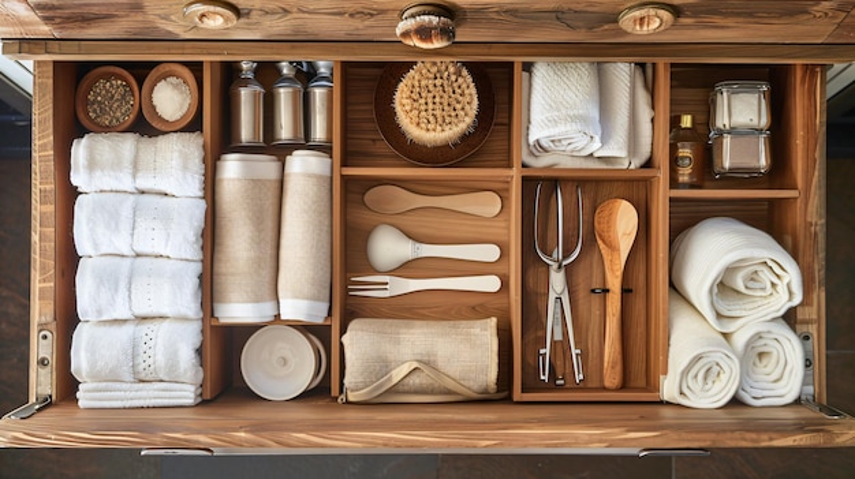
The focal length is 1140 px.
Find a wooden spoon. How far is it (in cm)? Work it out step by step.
Pixel: (613, 262)
Edges: (612, 388), (616, 198)
Size in the image = sqrt((616 - 612)**2 + (388 - 198)**2) = 190 px
True size ~ 24.0 cm
Depth = focal length * true size / size in the image = 1140 * 24.0 / 190 = 144.0 cm
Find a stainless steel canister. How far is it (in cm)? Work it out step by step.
Pixel: (247, 107)
Edges: (246, 60), (247, 143)
Size in the image = sqrt((247 - 246)**2 + (143 - 60)**2) = 83 px
True size ~ 10.5 cm
Depth = focal length * true size / size in the image = 1140 * 10.5 / 83 = 144.2 cm
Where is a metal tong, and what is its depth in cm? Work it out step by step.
Pixel: (559, 294)
Edges: (556, 182), (562, 384)
Size in the image = sqrt((562 - 556)**2 + (384 - 182)**2) = 202 px
True size ~ 25.7 cm
Depth = focal length * true size / size in the image = 1140 * 25.7 / 202 = 145.0 cm
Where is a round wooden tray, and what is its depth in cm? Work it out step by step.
Pixel: (428, 150)
Edges: (374, 112), (492, 127)
Size in the image = sqrt((492 - 374)**2 + (127 - 112)**2) = 119 px
True size ~ 15.1 cm
Depth = focal length * true size / size in the image = 1140 * 15.1 / 119 = 144.7 cm
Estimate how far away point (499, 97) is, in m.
1.496
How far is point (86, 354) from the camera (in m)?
1.366
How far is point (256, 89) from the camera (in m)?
1.432
